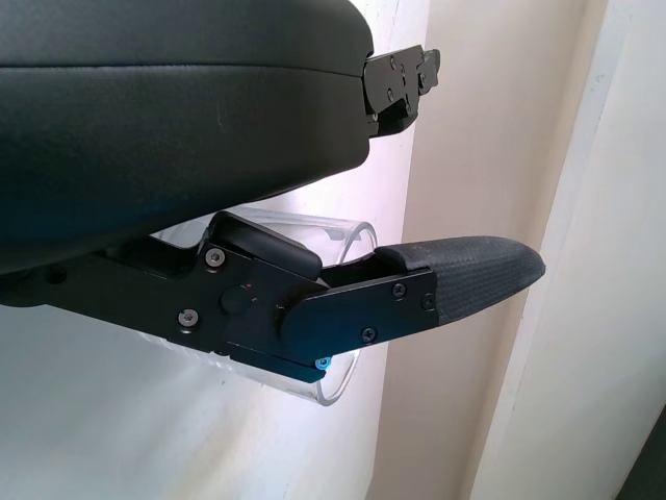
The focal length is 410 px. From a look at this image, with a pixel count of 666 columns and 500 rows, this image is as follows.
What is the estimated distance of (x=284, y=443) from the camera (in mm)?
327

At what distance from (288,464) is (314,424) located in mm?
50

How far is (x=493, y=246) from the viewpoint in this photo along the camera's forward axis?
12.1 cm

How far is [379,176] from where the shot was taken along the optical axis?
0.443 m

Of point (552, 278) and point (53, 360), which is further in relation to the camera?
point (552, 278)

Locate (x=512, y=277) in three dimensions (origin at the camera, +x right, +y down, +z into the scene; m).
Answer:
(0.054, 0.009, 0.122)

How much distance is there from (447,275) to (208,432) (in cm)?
17.8

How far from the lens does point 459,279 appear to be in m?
0.110

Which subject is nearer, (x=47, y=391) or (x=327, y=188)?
(x=47, y=391)

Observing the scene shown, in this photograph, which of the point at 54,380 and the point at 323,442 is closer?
the point at 54,380

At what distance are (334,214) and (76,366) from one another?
0.225 meters

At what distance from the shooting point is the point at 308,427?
0.373 meters

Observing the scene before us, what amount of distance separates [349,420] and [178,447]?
36.4cm

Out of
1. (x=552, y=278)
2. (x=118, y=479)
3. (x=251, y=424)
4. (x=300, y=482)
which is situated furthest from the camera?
(x=552, y=278)

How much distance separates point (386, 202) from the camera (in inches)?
19.50

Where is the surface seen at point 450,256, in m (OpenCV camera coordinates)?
(0.032, 0.002, 0.110)

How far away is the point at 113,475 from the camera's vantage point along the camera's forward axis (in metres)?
0.167

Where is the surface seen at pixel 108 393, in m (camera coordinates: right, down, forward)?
(-0.085, 0.055, 0.154)

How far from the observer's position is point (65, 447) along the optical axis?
0.468ft

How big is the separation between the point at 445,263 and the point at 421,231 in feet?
2.104

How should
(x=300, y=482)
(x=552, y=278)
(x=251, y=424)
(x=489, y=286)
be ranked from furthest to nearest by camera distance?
(x=552, y=278)
(x=300, y=482)
(x=251, y=424)
(x=489, y=286)

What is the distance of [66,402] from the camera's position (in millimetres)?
139
